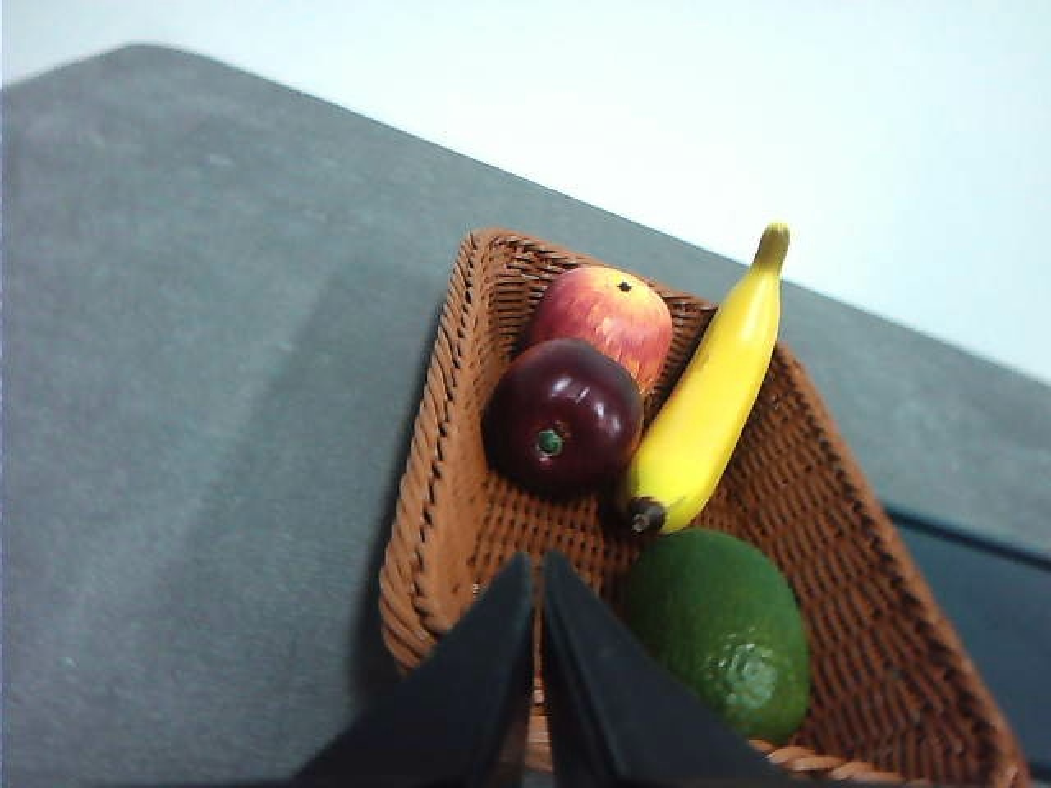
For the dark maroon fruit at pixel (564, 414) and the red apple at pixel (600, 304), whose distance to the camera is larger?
It's the red apple.
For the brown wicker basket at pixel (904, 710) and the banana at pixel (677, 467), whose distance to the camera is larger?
It's the banana.
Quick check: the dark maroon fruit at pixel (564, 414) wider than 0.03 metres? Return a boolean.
True
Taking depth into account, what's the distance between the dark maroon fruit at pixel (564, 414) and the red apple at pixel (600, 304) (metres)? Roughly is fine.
Looks like 0.08 metres.
